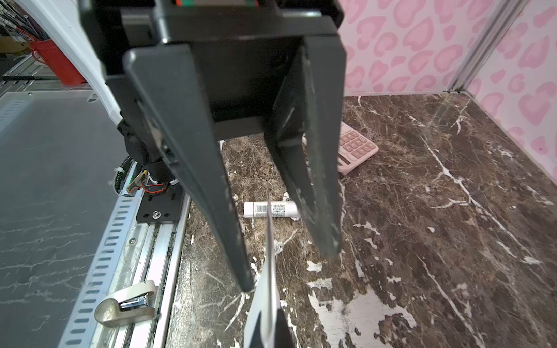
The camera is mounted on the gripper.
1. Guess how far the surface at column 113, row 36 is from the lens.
Roughly 0.076m.
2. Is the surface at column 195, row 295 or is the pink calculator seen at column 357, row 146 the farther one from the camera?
The pink calculator seen at column 357, row 146.
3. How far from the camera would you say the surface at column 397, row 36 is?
Roughly 0.602m.
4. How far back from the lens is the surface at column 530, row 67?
Roughly 0.535m.
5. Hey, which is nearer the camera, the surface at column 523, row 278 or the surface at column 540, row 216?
The surface at column 523, row 278.
